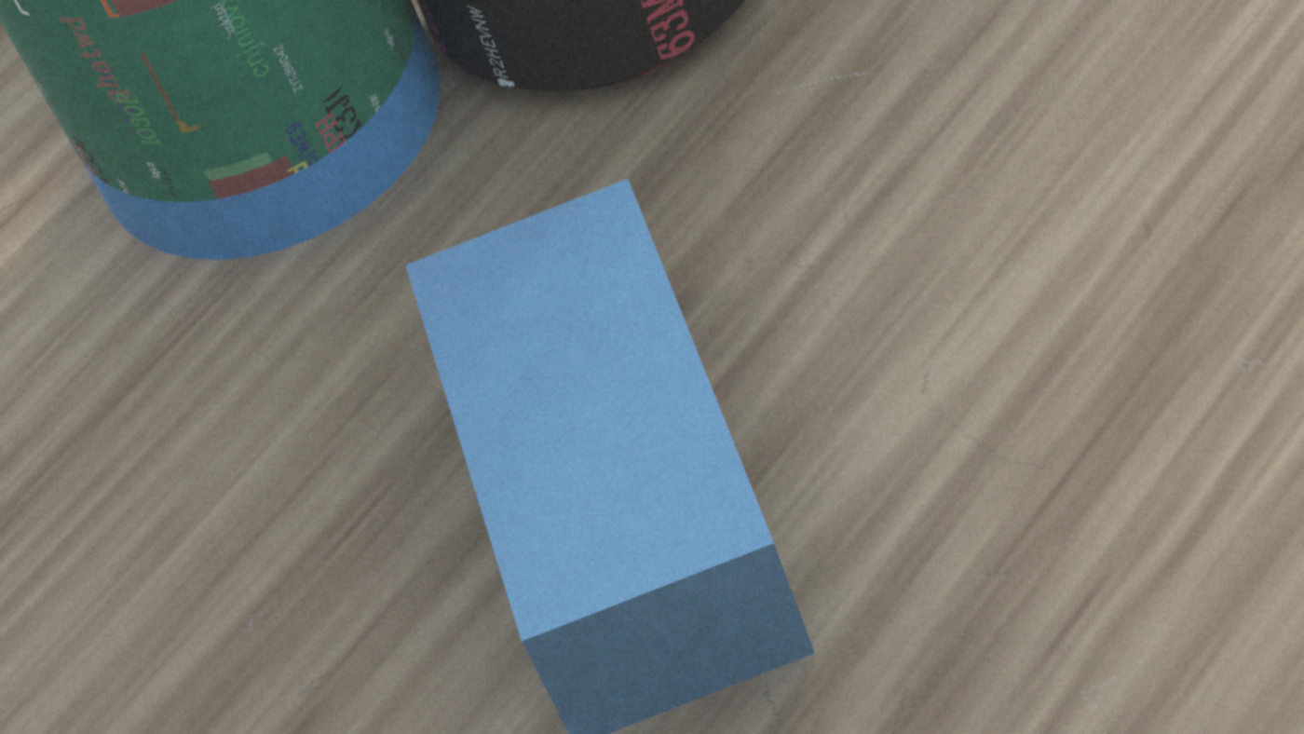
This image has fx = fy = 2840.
Kindly provide the distance between the point at <805, 208> and the point at <460, 311>. (in cm) Answer in a sentence.
=> A string stretched from the point at <805, 208> to the point at <460, 311> would measure 6.6 cm.
Camera-to-point at <1303, 184> range in cm? Answer in a sentence.
=> Measured from the camera, the point at <1303, 184> is 44.0 cm away.
What's the range from the camera to the point at <460, 311> in cm? Answer in a sentence.
=> Relative to the camera, the point at <460, 311> sits at a depth of 43.0 cm.
Estimate how far from the lens the point at <467, 344> is. (in cm) Answer in a sentence.
=> The depth of the point at <467, 344> is 42.5 cm.
The block at pixel <604, 466>: more than 30 cm from the lens or not?
=> Yes
I'd like the distance from the camera to the point at <1134, 303>. (in cm) Answer in a sentence.
=> Relative to the camera, the point at <1134, 303> sits at a depth of 43.3 cm.
Camera distance of the point at <715, 675> in cm? Answer in a sentence.
=> Measured from the camera, the point at <715, 675> is 40.4 cm away.
